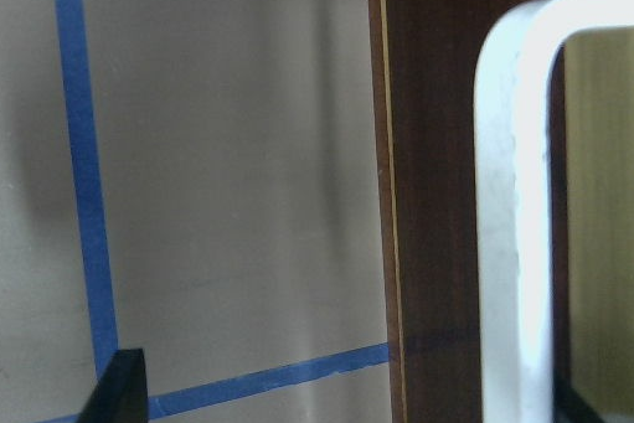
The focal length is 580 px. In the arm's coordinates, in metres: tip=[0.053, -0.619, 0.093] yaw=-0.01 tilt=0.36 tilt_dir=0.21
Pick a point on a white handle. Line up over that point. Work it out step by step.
White handle: pixel (521, 45)
Where the gripper would land: (226, 277)
Offset right in the picture ≈ 0.026 m
Offset up in the picture ≈ 0.080 m
Picture right, in the arm's axes = (cos(yaw), sin(yaw)) = (cos(-0.01), sin(-0.01)) = (1.000, -0.010)
Picture up, in the arm's axes = (-sin(yaw), cos(yaw)) = (0.010, 1.000)
Move = offset right × picture right + offset up × picture up = 0.026 × (1.000, -0.010) + 0.080 × (0.010, 1.000) = (0.027, 0.080) m
Target = tip + move = (0.053, -0.619) + (0.027, 0.080) = (0.080, -0.539) m
Length of the move = √(0.027² + 0.080²) = 0.084 m
Lined up before moving (within 0.02 m)? 0.084 ≥ 0.02, so no
